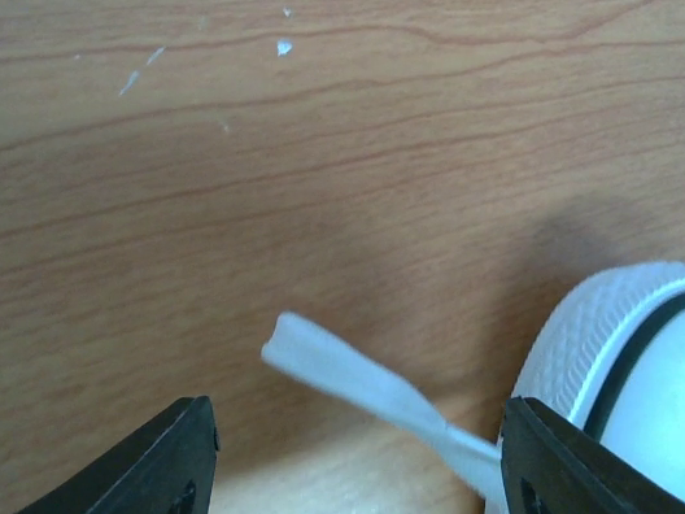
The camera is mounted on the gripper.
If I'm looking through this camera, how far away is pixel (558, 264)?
15.0 cm
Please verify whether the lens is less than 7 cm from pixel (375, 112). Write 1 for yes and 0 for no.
0
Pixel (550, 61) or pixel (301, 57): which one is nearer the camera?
pixel (301, 57)
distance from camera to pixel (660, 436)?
10.7 cm
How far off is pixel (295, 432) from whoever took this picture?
12.4 cm
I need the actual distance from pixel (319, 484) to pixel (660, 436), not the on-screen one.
7.8 cm
